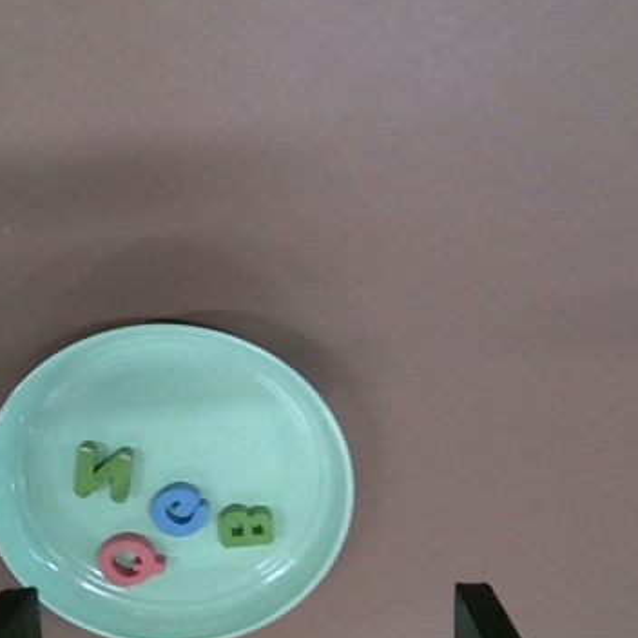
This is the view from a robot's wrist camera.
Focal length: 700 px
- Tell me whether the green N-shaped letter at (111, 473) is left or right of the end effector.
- left
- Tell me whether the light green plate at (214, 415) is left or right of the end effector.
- left
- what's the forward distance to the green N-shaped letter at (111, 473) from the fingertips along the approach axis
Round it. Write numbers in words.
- twenty-two centimetres
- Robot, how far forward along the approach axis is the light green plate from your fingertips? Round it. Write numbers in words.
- twenty-two centimetres
